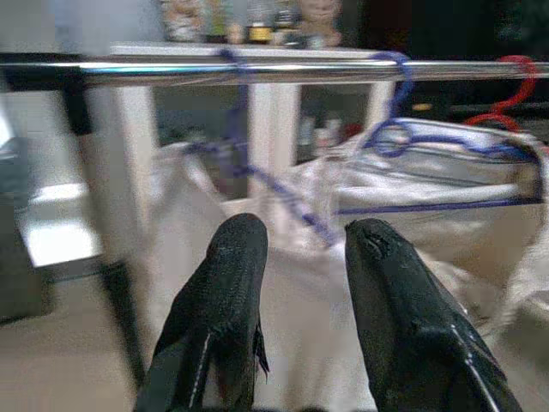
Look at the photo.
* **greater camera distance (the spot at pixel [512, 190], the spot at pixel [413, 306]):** The spot at pixel [512, 190]
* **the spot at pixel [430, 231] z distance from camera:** 0.411 m
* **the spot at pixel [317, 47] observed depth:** 0.854 m
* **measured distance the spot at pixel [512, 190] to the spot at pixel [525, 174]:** 0.020 m
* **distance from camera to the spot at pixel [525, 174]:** 0.339 m
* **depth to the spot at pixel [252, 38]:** 0.968 m
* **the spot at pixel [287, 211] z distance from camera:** 0.391 m
